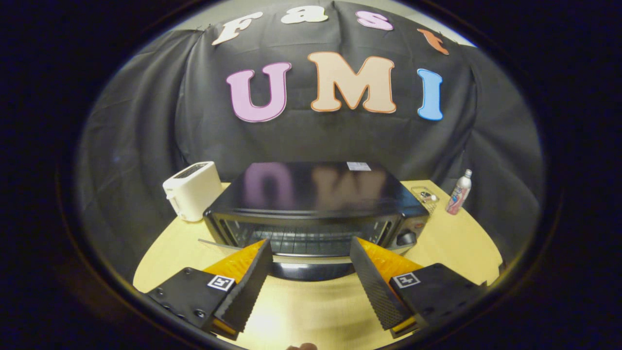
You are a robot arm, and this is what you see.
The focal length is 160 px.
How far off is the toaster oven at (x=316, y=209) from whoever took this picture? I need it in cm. 19.5 cm.
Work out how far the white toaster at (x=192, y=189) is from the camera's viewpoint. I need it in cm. 36.7 cm.
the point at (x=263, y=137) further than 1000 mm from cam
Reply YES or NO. NO.
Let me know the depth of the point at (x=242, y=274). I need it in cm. 7.7 cm.
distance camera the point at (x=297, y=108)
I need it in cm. 57.2 cm.
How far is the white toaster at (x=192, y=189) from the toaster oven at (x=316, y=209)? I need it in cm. 40.2 cm.
